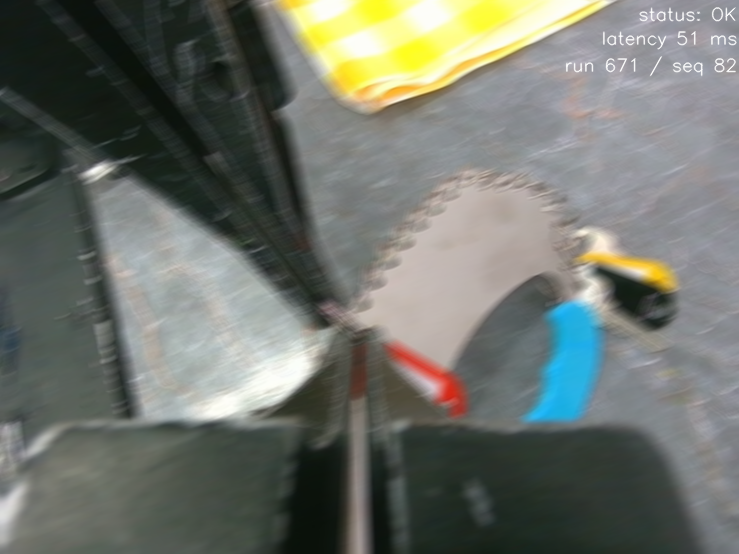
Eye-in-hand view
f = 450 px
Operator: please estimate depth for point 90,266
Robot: Somewhere near 0.282 m.
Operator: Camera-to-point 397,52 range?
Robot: The camera is 0.287 m from point 397,52.
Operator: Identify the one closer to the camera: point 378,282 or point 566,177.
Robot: It's point 378,282.
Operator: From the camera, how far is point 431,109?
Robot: Maybe 0.276 m.
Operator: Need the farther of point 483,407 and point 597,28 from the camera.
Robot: It would be point 597,28.
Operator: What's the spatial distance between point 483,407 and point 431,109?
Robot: Roughly 0.178 m.
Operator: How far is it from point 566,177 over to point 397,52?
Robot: About 0.133 m, straight-line.
